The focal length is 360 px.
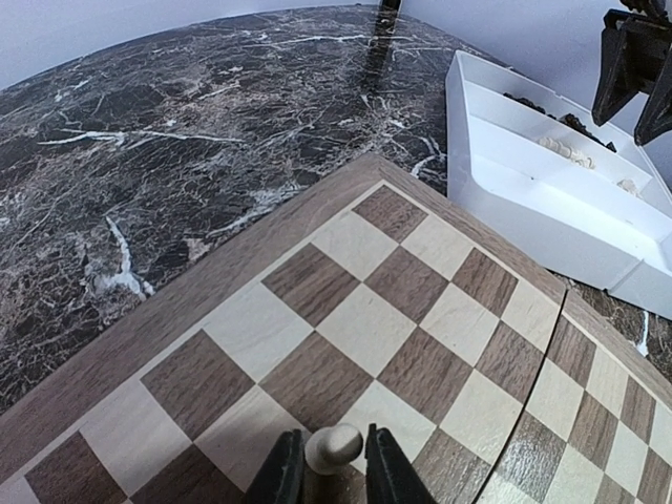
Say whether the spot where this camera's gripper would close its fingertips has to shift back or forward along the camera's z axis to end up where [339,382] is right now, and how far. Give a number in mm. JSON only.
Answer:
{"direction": "forward", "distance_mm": 31}

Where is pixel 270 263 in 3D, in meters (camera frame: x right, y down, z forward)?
(-0.024, 0.004, 0.151)

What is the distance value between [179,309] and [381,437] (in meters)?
0.089

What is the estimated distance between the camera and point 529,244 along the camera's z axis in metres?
0.199

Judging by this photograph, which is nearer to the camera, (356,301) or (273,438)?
(273,438)

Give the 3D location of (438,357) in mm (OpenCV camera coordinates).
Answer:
(44, 41, 135)

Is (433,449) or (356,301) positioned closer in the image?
(433,449)

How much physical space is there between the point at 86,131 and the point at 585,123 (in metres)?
0.531

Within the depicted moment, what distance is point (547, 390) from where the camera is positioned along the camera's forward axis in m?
0.130

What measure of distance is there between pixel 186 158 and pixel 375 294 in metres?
0.156

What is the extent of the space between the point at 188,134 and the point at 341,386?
0.666ft

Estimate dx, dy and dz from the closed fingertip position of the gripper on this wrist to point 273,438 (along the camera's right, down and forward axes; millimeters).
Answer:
(-20, 7, 15)

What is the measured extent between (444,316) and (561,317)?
0.231 feet

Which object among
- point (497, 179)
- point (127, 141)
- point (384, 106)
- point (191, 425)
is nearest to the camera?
point (191, 425)

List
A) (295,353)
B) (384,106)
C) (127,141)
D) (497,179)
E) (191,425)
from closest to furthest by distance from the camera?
(191,425)
(295,353)
(127,141)
(497,179)
(384,106)

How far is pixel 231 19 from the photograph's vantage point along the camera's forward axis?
41.5 cm

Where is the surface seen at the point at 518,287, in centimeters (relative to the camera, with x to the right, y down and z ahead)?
(9.6, 1.7, 16.4)

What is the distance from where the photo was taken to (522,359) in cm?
13.9

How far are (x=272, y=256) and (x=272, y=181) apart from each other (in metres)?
0.081

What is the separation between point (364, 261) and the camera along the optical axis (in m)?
0.159

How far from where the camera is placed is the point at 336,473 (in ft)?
0.334

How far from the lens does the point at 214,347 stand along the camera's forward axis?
12.4 centimetres

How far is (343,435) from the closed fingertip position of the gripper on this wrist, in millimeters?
4

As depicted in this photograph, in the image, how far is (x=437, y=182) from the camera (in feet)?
0.807

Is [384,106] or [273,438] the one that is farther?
[384,106]

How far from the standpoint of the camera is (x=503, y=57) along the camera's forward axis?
0.555m

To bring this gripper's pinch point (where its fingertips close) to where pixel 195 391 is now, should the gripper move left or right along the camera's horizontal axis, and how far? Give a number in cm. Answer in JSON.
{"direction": "left", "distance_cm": 4.8}
